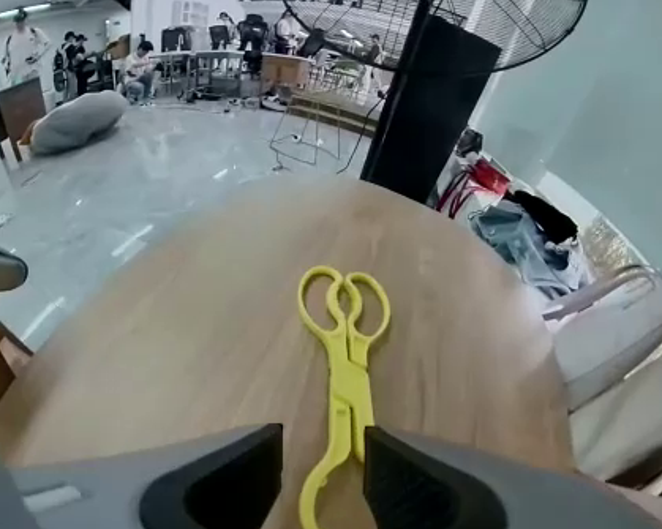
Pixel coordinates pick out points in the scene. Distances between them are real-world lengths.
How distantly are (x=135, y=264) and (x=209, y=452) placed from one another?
197 millimetres

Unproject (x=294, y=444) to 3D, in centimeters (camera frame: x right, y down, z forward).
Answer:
(-2.1, 10.5, 11.4)

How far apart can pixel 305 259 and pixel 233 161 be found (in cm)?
153.7

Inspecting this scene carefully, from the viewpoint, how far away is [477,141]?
1488mm

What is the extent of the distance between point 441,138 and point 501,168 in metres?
0.399

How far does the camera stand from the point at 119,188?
3.411 feet

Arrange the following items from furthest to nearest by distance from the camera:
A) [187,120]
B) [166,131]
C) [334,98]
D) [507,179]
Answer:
[334,98]
[187,120]
[166,131]
[507,179]

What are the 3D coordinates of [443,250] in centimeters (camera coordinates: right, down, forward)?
(16.1, -2.4, 33.1)

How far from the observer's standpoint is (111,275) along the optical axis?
0.167 m

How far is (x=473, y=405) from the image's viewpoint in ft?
0.528

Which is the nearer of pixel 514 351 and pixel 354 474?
pixel 354 474

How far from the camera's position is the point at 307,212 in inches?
12.17

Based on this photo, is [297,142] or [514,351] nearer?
[514,351]

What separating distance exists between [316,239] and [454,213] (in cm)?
96.9

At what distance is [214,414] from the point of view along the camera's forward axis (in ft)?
0.377

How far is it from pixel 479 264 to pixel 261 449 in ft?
1.224

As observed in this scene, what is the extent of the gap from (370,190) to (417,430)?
0.371 meters

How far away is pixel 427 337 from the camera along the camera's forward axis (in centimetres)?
20.3

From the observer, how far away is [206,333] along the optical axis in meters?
0.154

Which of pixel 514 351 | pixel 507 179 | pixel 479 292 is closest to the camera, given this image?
pixel 514 351

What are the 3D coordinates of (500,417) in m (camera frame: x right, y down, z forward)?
(0.151, 0.127, 0.157)

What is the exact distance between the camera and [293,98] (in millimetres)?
3080

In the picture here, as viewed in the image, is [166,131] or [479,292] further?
[166,131]
